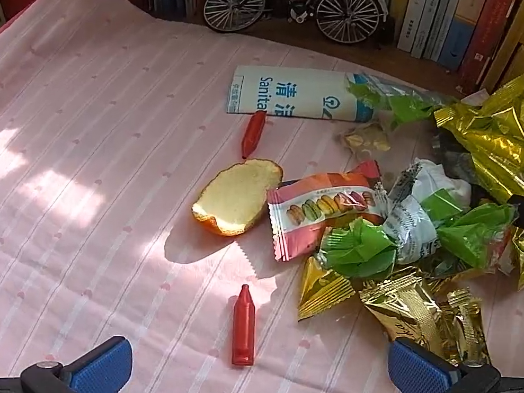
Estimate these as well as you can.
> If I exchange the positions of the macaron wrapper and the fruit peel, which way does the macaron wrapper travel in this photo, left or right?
left
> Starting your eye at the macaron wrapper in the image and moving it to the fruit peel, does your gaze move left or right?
left
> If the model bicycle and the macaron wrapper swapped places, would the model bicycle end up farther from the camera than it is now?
no
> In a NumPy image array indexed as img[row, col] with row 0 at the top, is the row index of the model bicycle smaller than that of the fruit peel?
yes
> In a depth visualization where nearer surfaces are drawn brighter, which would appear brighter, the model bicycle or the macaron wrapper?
the macaron wrapper
